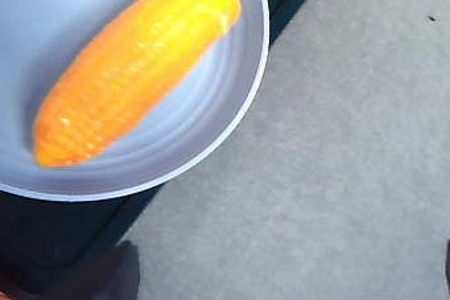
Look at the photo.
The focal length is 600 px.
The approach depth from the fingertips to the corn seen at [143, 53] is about 19.2 cm.
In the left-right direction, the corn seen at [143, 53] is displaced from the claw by 7.9 cm left.
